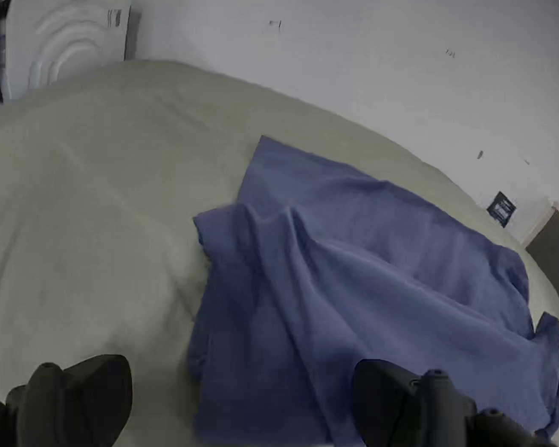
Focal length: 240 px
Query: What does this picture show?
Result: A crumpled blue cloth lies on a pale greenish-beige surface, with black gripper parts at the bottom edge and a light wall behind.
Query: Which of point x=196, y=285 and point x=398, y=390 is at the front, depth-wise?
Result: point x=398, y=390
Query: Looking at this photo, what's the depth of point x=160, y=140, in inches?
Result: about 9.6 inches
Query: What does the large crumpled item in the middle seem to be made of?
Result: Soft woven fabric
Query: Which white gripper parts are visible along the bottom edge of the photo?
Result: None are white; they're black
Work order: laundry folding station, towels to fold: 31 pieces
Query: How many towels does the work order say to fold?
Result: 31 pieces
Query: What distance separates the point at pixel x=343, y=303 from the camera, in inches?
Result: about 5.0 inches
